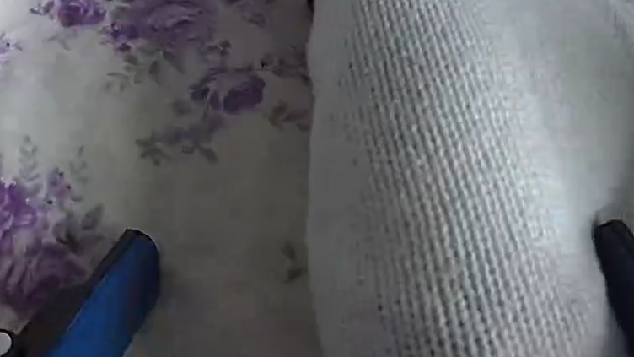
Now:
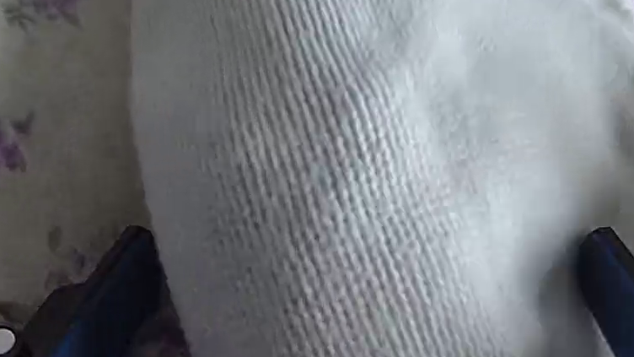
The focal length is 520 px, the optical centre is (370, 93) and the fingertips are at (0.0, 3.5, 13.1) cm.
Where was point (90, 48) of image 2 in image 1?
[228, 187]
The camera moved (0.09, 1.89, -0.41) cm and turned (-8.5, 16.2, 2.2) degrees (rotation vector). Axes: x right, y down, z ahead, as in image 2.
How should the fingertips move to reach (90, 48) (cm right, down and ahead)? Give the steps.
Match in image 1: (228, 187)
Lens distortion: too large to triangulate
Depth by eye ≈ 11.4 cm
Right of the camera ≈ -6.9 cm
Down from the camera ≈ -1.1 cm
From the fingertips = (right, down, depth) - fingertips = (-6.9, -1.1, 11.4) - (0.0, 3.5, 13.1) = (-6.9, -4.6, -1.7) cm
Between the fingers? no
